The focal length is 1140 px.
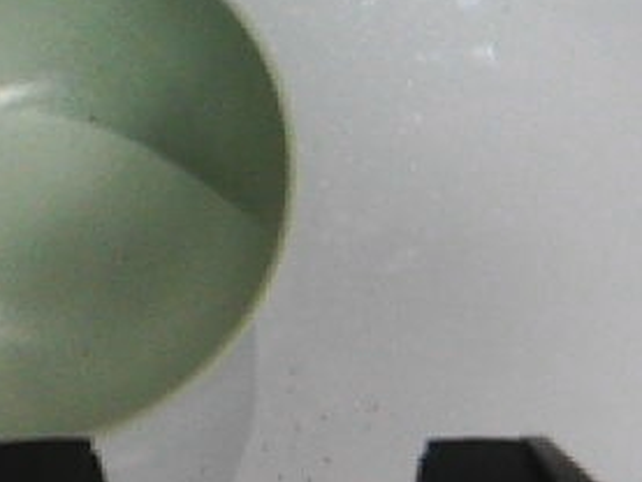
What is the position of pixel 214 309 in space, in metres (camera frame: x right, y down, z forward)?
(-0.026, 0.016, 0.273)

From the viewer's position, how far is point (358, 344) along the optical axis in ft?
1.028

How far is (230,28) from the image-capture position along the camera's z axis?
26.7 cm

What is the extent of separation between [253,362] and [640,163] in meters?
0.122

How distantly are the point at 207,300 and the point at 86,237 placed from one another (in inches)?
1.73

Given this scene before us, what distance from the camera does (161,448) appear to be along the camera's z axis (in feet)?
0.998

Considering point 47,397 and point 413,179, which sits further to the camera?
point 413,179

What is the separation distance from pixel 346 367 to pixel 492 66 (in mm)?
97

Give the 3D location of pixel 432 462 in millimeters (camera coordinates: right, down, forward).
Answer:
(10, 21, 109)

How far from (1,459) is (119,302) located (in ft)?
0.636

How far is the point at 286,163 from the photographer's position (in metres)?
0.253

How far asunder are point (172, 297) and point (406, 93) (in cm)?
9.3

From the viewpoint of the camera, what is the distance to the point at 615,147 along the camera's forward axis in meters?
0.329

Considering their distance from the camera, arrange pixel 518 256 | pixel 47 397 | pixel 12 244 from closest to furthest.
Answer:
1. pixel 47 397
2. pixel 12 244
3. pixel 518 256

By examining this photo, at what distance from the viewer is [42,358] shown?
0.970 ft

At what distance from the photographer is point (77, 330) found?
29.8 cm

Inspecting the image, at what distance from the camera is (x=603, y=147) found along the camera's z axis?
329 mm

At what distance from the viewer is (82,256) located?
11.87 inches

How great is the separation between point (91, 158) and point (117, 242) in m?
0.024

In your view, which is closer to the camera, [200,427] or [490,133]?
[200,427]

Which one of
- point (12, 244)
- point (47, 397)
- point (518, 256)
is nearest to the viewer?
point (47, 397)

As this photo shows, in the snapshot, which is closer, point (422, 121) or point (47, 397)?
point (47, 397)

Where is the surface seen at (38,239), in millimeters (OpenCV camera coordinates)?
(-76, 0, 302)
